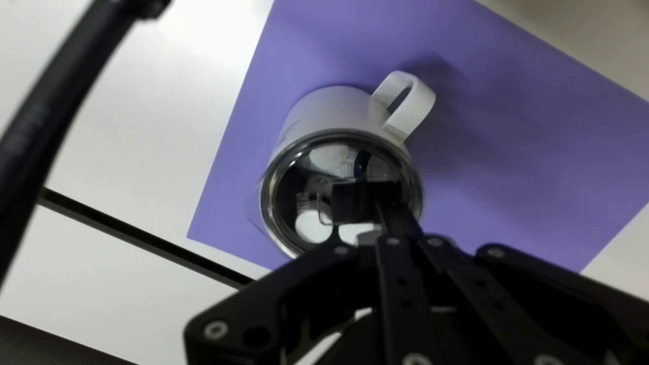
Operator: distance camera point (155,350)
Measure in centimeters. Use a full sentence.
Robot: In this image, the depth of point (155,350) is roughly 39.0 cm.
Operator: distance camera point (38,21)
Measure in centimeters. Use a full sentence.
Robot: In this image, the depth of point (38,21) is roughly 24.6 cm.
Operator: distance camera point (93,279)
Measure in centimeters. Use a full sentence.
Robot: In this image, the depth of point (93,279) is roughly 34.8 cm.
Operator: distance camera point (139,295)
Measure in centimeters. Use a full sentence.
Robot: In this image, the depth of point (139,295) is roughly 35.6 cm.
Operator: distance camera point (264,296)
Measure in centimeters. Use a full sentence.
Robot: In this image, the depth of point (264,296) is roughly 9.8 cm.
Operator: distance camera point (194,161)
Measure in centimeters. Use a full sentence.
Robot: In this image, the depth of point (194,161) is roughly 29.0 cm.
